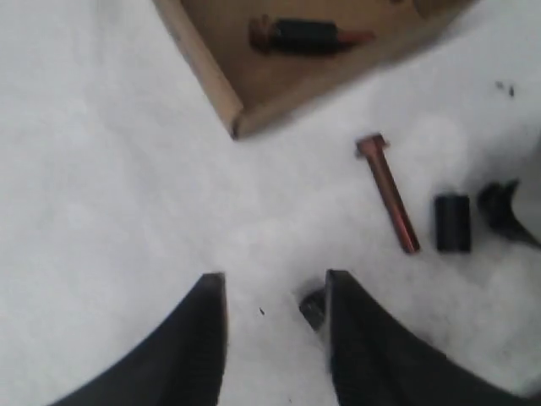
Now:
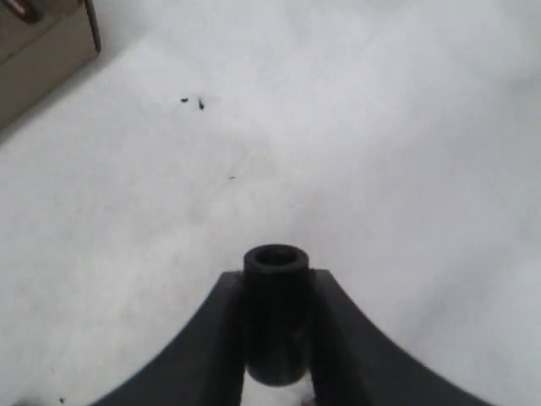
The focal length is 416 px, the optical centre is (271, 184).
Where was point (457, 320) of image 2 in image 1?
out of view
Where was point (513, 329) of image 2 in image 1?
out of view
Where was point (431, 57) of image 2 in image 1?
out of view
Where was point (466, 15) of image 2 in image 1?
out of view
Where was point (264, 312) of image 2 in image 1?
moved
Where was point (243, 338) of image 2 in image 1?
on the gripper
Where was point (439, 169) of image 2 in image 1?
out of view
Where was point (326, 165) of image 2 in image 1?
out of view
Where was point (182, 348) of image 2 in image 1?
on the gripper
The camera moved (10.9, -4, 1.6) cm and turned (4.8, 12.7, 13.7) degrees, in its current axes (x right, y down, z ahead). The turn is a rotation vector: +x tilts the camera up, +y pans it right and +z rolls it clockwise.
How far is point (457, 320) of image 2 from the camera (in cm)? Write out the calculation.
In image 1: out of view, so can't triangulate
Depth ≈ 29.2 cm
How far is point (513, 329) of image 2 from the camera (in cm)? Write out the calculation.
In image 1: out of view, so can't triangulate
Depth ≈ 30.5 cm
